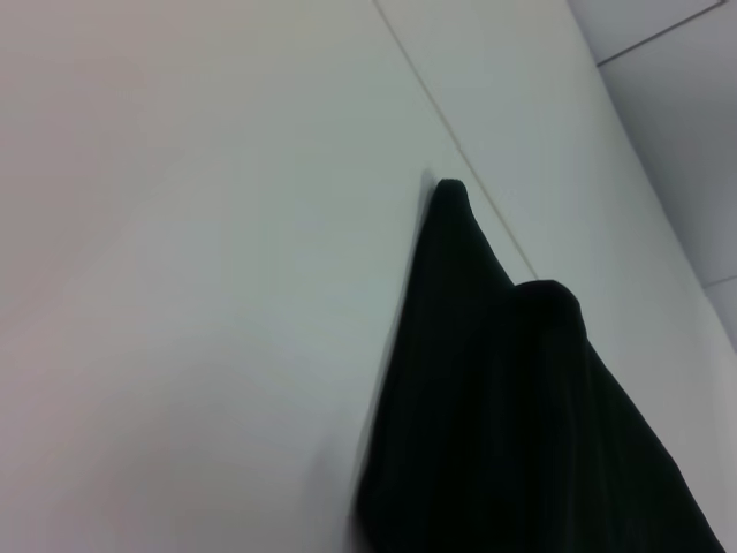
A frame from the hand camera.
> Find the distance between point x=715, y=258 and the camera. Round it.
Around 98 cm
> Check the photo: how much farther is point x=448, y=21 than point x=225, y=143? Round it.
Around 23 cm
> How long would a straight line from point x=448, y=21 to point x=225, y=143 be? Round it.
Around 27 cm
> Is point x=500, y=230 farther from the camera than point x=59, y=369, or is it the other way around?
Point x=500, y=230
